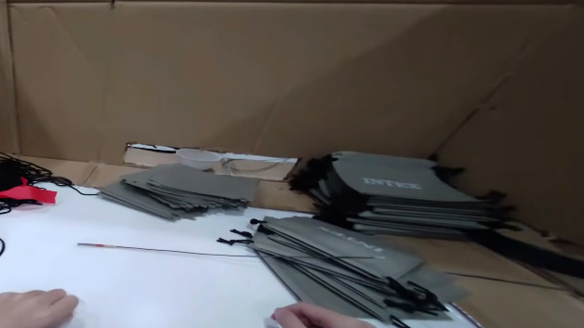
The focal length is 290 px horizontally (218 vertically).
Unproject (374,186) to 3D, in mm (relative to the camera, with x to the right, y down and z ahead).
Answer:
(134, 60, 748)

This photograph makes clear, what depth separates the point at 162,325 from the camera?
0.285m

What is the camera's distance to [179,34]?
2.085 feet

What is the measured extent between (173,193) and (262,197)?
0.222m

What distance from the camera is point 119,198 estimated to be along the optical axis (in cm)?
51.9

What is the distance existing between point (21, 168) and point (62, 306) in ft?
1.658

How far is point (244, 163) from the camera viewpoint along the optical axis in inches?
39.07

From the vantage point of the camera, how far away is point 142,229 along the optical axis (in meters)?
0.452

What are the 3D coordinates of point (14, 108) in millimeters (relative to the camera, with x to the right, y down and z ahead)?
(-586, -221, 559)

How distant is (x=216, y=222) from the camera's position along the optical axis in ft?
1.846

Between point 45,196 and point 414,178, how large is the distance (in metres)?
0.715

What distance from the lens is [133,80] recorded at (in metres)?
0.634

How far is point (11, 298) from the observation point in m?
0.174

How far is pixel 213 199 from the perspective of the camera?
1.943 feet

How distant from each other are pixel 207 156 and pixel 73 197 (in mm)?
397

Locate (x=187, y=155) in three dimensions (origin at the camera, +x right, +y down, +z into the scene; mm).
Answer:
(-216, -46, 790)

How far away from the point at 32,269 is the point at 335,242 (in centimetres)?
45.2
